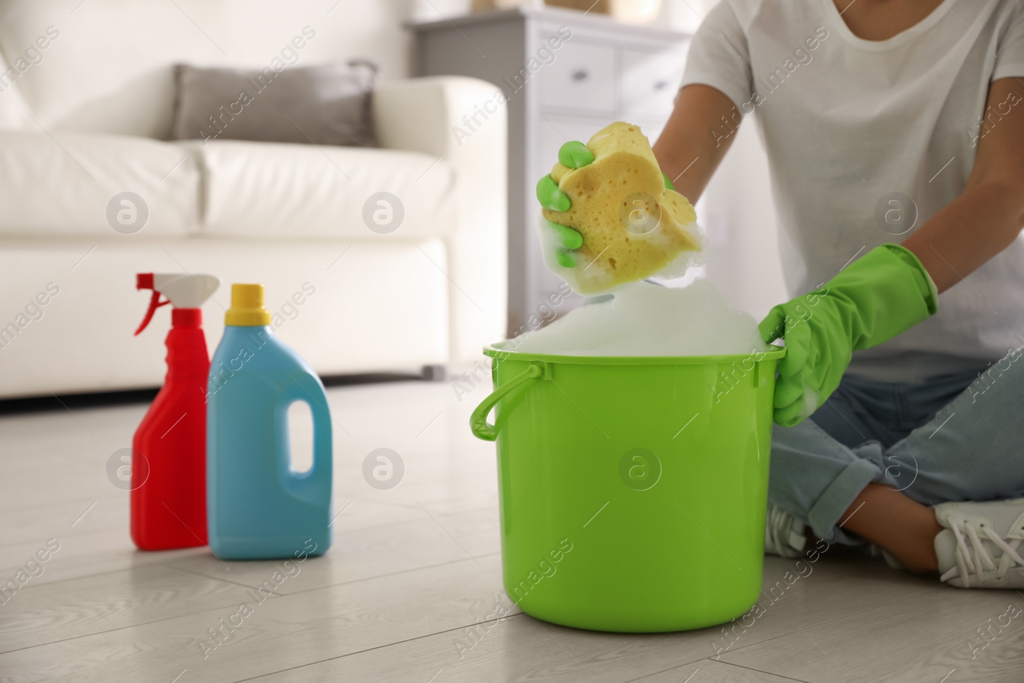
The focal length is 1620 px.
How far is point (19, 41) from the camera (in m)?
3.46
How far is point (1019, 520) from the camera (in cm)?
168.1
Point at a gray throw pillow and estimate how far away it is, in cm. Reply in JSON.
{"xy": [276, 104], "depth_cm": 356.6}
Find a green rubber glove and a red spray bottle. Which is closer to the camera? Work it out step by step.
Green rubber glove: pixel (844, 324), depth ≈ 163.4 cm
Red spray bottle: pixel (174, 424), depth ≈ 180.7 cm
Depths: 163.4 < 180.7
Closer: green rubber glove
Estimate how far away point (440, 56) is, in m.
4.50
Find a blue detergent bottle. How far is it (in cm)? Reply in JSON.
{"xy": [262, 442], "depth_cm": 173.7}
